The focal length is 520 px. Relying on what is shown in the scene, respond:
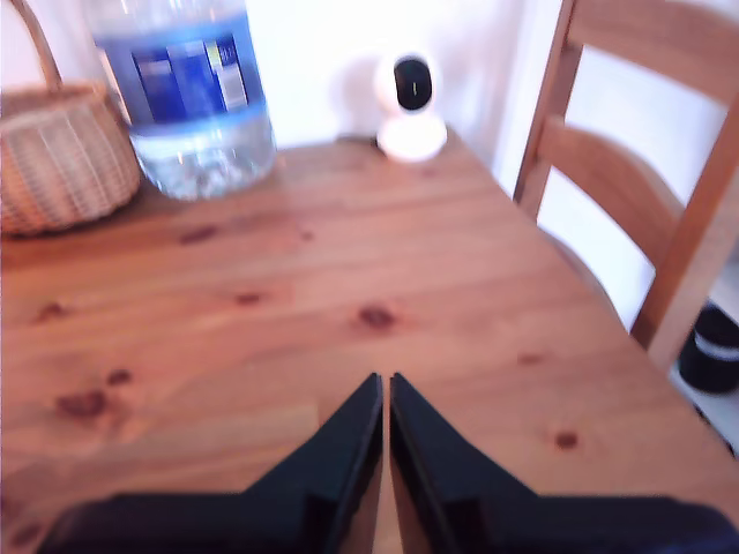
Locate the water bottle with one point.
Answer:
(186, 81)

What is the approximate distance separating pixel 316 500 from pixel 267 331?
316 millimetres

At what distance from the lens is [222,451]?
0.289m

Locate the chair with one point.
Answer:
(624,173)

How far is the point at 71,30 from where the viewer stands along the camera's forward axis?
562mm

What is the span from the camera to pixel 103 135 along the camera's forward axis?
517 millimetres

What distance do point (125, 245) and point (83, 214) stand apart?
2.54 inches

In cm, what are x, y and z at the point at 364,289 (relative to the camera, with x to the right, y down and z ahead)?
(-1.0, 0.7, 40.3)

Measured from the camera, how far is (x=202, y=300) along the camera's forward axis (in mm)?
411

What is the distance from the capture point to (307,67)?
621 millimetres

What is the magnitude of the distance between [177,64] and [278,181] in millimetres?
159

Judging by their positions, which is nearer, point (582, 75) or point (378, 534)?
point (378, 534)

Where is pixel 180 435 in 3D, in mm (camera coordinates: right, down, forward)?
(-113, 90, 301)

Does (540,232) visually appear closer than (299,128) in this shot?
Yes

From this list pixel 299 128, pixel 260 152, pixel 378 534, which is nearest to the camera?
pixel 378 534

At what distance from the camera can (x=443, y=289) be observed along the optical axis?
0.392 m

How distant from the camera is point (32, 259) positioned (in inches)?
19.57

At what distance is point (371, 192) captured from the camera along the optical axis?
54.6 cm

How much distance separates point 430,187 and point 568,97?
0.191 meters
